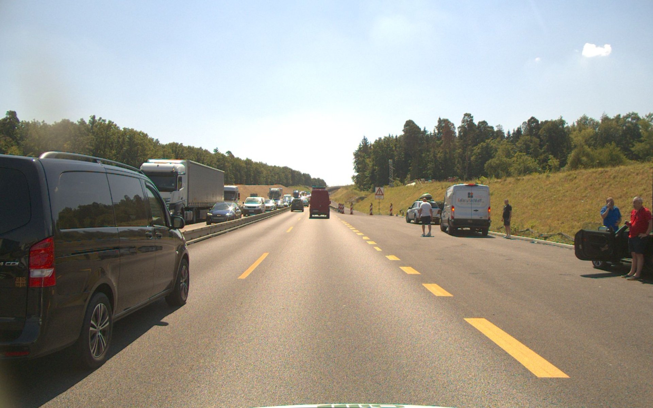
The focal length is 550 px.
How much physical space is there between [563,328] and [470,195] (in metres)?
21.3

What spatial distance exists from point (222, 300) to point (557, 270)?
8422mm

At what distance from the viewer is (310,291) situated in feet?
31.7

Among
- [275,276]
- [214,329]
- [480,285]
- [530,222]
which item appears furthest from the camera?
[530,222]

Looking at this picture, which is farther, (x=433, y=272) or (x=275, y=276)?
(x=433, y=272)

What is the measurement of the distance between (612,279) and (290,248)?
32.6ft

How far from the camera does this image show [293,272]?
1241 centimetres

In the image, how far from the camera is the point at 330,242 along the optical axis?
21650mm

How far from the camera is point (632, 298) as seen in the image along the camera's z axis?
9.43 m

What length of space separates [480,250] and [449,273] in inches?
265

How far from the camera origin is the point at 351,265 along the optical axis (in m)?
13.9

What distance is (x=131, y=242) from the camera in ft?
19.0

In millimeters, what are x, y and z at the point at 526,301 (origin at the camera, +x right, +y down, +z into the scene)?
(3165, 1560, 8905)

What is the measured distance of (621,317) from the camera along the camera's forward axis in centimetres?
779

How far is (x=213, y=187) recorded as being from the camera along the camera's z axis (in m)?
43.7

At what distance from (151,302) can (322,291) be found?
3.60 metres

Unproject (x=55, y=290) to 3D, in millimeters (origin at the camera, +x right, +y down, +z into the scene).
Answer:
(-2119, 653, 4206)

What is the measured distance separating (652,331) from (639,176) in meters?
21.1

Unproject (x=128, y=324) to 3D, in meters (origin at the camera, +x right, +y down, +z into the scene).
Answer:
(-2.54, 1.48, 6.84)

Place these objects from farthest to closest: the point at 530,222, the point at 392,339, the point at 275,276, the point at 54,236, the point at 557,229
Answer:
the point at 530,222
the point at 557,229
the point at 275,276
the point at 392,339
the point at 54,236

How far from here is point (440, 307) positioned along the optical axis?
8.38m

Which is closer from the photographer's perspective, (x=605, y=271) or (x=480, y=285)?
(x=480, y=285)

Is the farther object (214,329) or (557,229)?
(557,229)
